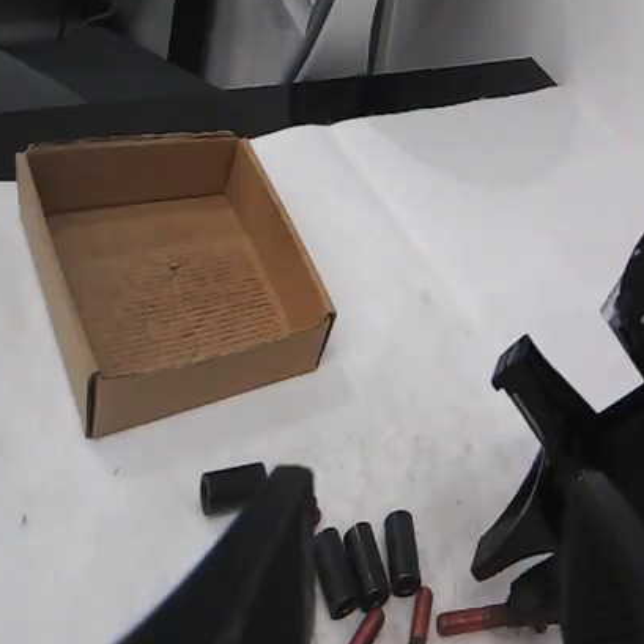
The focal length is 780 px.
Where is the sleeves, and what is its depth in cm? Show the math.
Location: (361, 569)
Edge pixels: (355, 525), (377, 604)
Apparent size = √((377 - 355)² + (604 - 525)²) = 82 px
Real size ≈ 3.5 cm
Depth = focal length · real size / apparent size = 780 · 3.5 / 82 = 33.3 cm
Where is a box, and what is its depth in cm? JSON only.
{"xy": [164, 276], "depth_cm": 42.6}
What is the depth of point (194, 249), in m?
0.445
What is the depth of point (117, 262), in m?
0.423
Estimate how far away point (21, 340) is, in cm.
37.5
